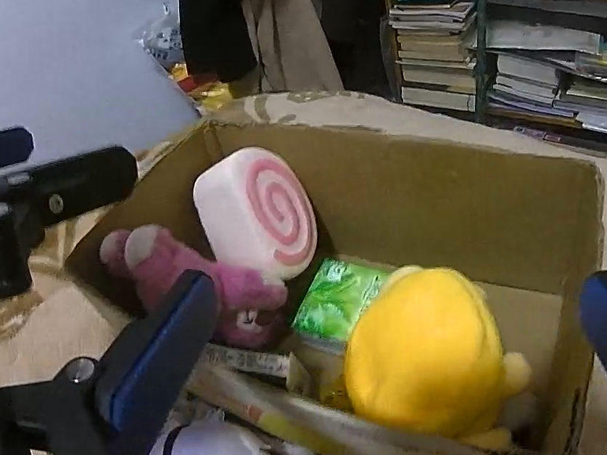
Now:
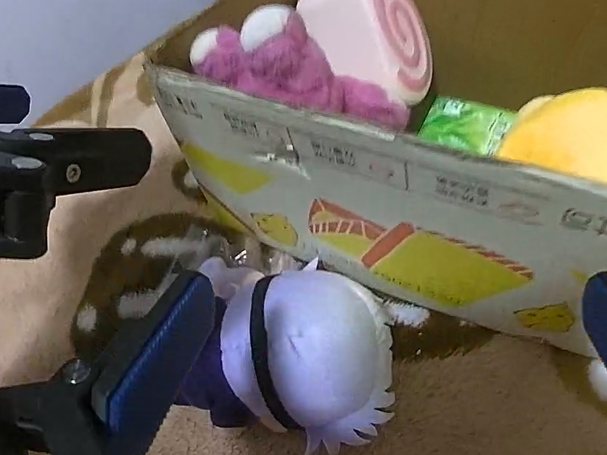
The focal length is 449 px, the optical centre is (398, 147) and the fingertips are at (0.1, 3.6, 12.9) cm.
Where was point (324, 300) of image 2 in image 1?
[215, 452]
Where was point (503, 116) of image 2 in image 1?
[379, 280]
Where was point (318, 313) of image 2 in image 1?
out of view
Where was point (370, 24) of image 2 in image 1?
[244, 213]
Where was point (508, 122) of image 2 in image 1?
[382, 286]
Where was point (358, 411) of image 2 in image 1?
out of view
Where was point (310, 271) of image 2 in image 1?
[214, 420]
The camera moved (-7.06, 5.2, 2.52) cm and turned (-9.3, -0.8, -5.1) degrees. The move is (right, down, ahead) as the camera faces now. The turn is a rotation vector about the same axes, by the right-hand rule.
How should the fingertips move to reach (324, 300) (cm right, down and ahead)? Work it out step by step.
In image 1: (215, 452)
Lens distortion: too large to triangulate
Depth ≈ 16.6 cm
Right of the camera ≈ -2.9 cm
Down from the camera ≈ 6.0 cm
From the fingertips = (right, down, depth) - fingertips = (-2.9, 6.0, 16.6) - (0.1, 3.6, 12.9) = (-3.0, 2.4, 3.7) cm
If I closed now, would that point be between the fingertips? no
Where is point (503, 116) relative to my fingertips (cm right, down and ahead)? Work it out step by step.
In image 1: (379, 280)
Lens distortion: small
Without the rotation = (379, 280) rotated by (9.3, 0.8, 5.1) degrees = (378, 202)
Disparity in x = 378 - 503 = -125 px
Pixels from centre = 378 - 398 = -20 px
Depth = (focal length × move right - pixels from centre × move ahead) / disparity = (449 × (-7.06) - (-20) × 2.52) / (-125) = (-3169.94 - (-50.4)) / (-125) = -3119.54 / (-125) = 25.0 cm
Right of the camera ≈ 6.0 cm
Down from the camera ≈ -1.7 cm
From the fingertips = (right, down, depth) - fingertips = (6.0, -1.7, 25.0) - (0.1, 3.6, 12.9) = (5.9, -5.3, 12.1) cm
If I closed now, would that point be between the fingertips? no
